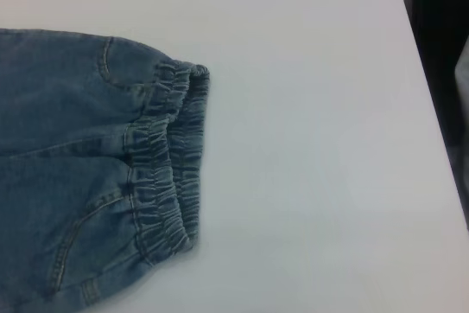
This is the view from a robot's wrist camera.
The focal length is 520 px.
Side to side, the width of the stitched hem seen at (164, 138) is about 6.5 centimeters.
